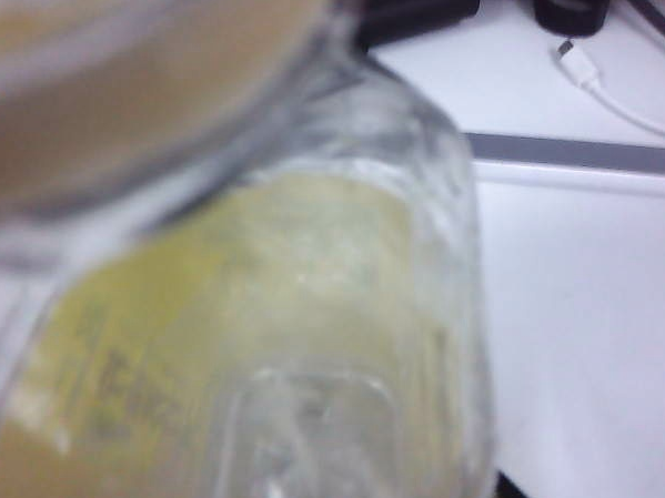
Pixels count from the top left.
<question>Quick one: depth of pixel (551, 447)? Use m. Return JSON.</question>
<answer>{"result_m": 0.145}</answer>
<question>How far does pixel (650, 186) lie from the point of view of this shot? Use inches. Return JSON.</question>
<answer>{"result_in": 7.2}</answer>
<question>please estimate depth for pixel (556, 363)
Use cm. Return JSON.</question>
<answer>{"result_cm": 15.6}</answer>
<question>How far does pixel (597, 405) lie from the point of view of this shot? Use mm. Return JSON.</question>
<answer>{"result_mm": 150}</answer>
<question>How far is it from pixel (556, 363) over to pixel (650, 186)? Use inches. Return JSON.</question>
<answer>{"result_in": 3.1}</answer>
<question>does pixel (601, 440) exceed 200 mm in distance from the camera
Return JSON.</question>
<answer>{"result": false}</answer>
